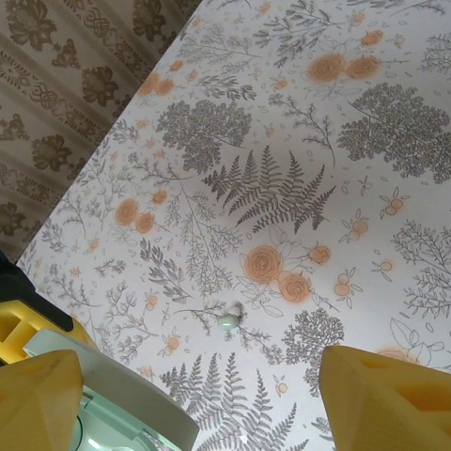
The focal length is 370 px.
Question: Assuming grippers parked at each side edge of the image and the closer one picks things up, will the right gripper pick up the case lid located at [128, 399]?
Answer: no

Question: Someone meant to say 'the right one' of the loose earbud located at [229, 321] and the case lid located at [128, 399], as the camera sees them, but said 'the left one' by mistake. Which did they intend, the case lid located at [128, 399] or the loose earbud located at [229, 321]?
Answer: the loose earbud

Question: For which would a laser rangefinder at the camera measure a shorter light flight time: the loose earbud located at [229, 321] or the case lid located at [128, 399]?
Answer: the case lid

